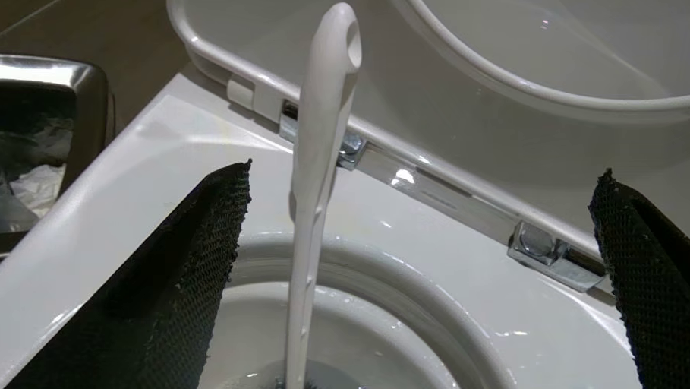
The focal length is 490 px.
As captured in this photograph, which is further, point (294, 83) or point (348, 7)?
point (294, 83)

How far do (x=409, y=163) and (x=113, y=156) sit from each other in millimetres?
186

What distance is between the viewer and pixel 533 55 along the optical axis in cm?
23.8

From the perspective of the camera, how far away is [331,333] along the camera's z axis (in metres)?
0.374

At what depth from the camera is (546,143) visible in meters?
0.255

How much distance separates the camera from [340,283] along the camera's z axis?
34.6 cm

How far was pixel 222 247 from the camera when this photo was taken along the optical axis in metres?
0.110

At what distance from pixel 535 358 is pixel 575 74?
16.6 cm

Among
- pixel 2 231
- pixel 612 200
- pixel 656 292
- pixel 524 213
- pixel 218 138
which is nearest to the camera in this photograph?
pixel 656 292

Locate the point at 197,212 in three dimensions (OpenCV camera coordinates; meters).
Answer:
(-0.030, 0.004, 0.102)

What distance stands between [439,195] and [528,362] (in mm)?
116

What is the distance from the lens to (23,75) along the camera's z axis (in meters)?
0.505

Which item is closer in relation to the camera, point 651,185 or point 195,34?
point 651,185

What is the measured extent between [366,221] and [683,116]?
183 mm

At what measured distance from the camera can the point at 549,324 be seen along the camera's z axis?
297 millimetres

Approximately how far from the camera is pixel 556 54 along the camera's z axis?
23.5 centimetres

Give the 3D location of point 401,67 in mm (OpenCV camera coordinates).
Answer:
(31, -68, 264)
